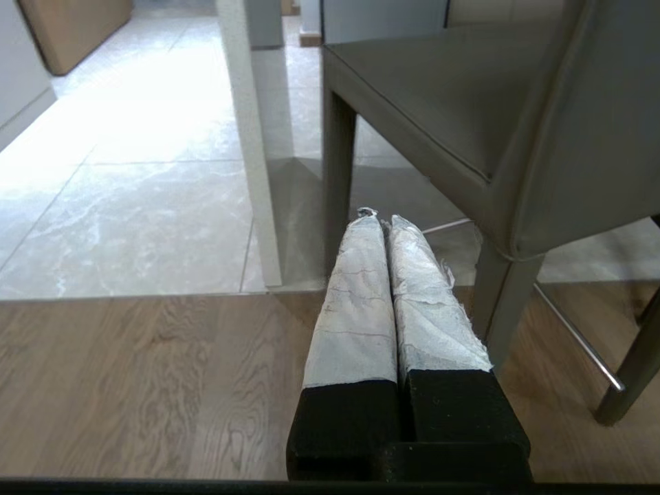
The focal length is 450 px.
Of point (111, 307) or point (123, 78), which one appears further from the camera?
point (123, 78)

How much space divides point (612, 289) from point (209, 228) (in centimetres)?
102.1

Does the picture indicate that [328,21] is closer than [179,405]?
No

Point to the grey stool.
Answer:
(521, 124)

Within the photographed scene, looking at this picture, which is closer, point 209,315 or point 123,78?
point 209,315

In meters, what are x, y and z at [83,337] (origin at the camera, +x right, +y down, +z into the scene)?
(-0.528, 0.193, 0.964)

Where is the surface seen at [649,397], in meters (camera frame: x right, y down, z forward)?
(0.607, 0.284, 0.820)

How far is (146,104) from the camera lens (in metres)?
1.849

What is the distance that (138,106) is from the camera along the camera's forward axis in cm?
184.0

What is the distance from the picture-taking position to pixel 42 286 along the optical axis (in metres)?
1.081

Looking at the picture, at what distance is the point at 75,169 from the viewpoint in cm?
147.4

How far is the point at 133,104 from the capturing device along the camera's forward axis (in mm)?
1853

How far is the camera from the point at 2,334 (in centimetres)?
98.0

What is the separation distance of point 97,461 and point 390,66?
30.91 inches

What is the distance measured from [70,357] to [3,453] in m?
0.199

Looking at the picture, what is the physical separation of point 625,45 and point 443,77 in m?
0.298

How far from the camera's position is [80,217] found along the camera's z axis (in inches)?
50.09

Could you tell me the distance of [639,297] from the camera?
100.5cm
